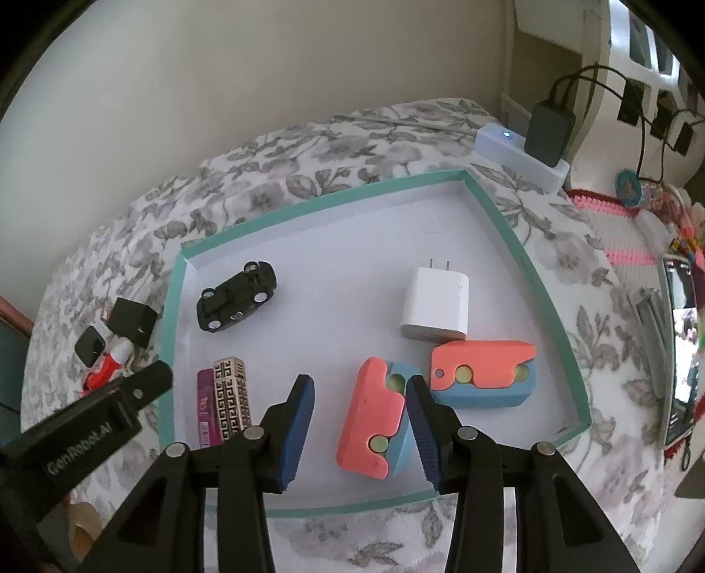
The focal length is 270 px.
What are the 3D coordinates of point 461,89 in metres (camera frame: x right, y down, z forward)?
(0.191, -0.407, 0.347)

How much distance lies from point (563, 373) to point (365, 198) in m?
0.209

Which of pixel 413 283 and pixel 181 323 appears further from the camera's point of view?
pixel 181 323

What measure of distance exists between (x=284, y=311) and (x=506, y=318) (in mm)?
167

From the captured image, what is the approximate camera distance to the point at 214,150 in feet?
1.290

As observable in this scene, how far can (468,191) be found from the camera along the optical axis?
8.48 inches

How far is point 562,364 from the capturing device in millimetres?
140

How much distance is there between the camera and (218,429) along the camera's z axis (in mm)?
163

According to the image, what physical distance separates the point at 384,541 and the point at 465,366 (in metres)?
0.124

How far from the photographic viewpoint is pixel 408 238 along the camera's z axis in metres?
0.217

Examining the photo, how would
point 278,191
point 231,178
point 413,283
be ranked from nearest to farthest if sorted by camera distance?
1. point 413,283
2. point 278,191
3. point 231,178

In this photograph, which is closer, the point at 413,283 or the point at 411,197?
the point at 413,283

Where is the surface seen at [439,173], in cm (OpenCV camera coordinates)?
(7.3, -12.2, 21.1)

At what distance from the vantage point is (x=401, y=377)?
0.500ft

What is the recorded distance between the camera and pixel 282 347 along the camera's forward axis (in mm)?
193

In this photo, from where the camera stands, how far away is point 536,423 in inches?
5.48

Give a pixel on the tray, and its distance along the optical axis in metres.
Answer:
[506,229], 0.180 metres

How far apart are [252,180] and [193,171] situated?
0.183m
